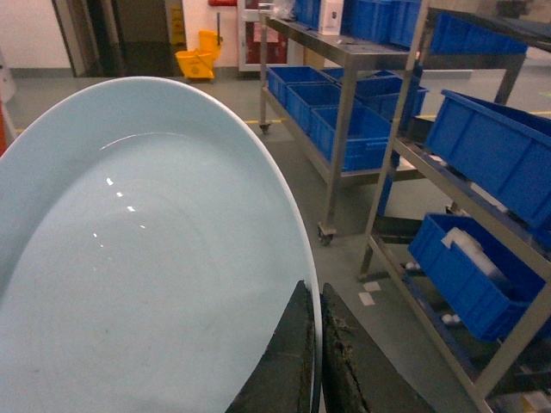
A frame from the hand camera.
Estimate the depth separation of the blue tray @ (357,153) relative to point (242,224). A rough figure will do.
The depth of the blue tray @ (357,153) exceeds that of point (242,224) by 139 centimeters.
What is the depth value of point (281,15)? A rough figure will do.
In camera coordinates, point (281,15) has a depth of 216 centimeters.
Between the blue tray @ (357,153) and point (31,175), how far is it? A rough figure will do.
The real-world distance between point (31,175) and the blue tray @ (357,153) is approximately 145 centimeters.
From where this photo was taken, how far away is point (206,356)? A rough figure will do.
Point (206,356) sits 12 centimeters from the camera.
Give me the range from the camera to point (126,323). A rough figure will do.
From where the picture was taken, point (126,323) is about 13 centimeters away.
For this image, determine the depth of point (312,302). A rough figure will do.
The range from the camera to point (312,302) is 9 centimeters.
